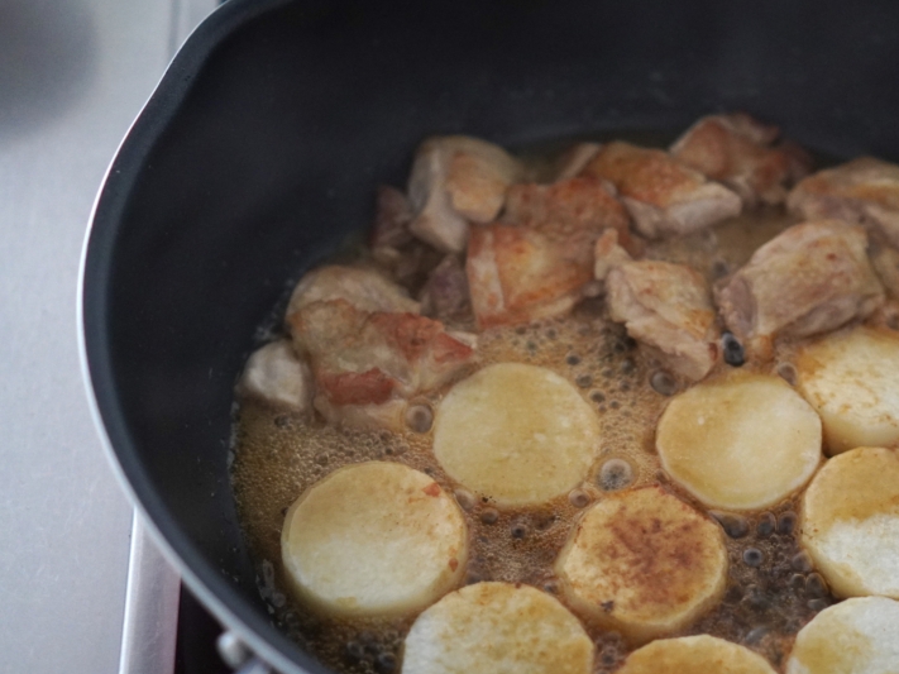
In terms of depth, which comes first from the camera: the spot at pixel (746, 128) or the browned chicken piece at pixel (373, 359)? Going with the browned chicken piece at pixel (373, 359).
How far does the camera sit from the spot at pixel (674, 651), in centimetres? That's 39.6 centimetres.
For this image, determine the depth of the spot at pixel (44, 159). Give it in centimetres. Estimated at 47.2 centimetres.
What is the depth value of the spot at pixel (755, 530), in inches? Its depth is about 17.1 inches.
